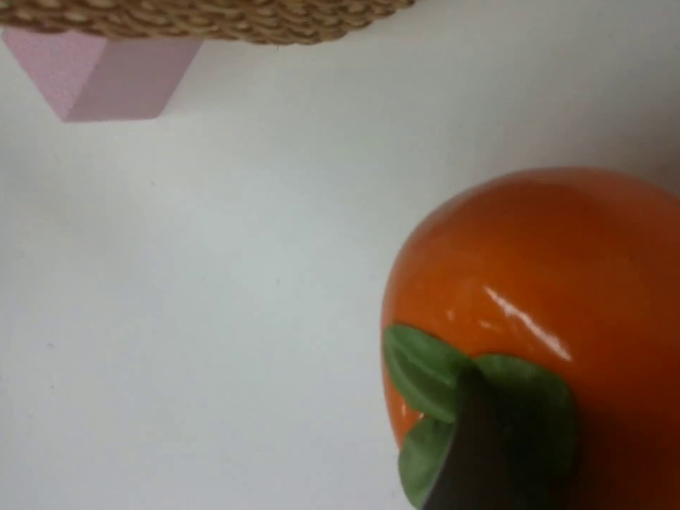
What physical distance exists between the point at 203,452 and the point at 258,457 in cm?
2.7

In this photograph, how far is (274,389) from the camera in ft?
0.718

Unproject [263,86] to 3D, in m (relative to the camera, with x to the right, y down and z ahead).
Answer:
(-0.023, -0.051, 0.196)

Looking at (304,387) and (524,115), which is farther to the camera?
(304,387)

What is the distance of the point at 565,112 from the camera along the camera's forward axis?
14.9 centimetres

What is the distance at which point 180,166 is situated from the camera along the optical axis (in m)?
0.222

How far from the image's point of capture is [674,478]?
80 millimetres

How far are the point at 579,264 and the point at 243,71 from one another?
5.59 inches

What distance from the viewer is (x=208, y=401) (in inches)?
9.35

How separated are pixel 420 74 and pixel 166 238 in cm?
11.2

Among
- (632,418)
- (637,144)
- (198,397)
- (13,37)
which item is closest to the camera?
(632,418)

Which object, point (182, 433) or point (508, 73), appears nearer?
point (508, 73)

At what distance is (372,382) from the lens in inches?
7.70

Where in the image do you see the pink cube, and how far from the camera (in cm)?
(101, 78), 18.9 cm

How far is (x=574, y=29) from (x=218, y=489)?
19.8 cm

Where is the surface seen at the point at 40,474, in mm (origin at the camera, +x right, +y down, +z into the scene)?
(-139, 103, 311)

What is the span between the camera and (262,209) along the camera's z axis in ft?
0.677

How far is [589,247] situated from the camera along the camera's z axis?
0.282 ft
